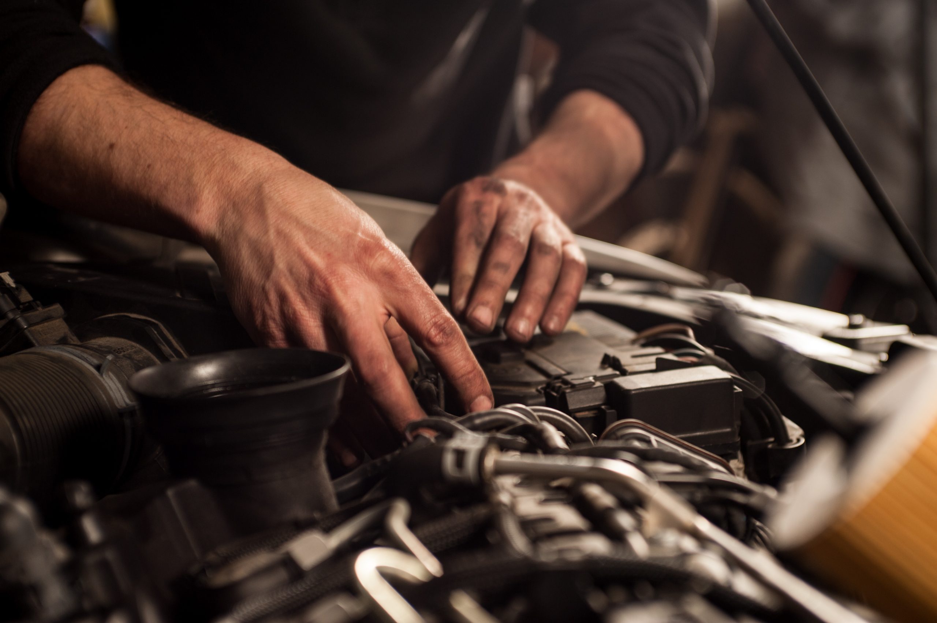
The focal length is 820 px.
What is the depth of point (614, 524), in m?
0.366
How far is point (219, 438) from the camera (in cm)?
38.9
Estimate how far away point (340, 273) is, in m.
0.569
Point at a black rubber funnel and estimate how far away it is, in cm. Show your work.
Pixel: (248, 427)
Endpoints: (138, 373), (327, 472)
Apparent size = sqrt((327 - 138)^2 + (472 - 373)^2) = 213 px
Real size: about 10.5 cm
Depth = focal length * real size / apparent size = 820 * 10.5 / 213 = 40.4 cm
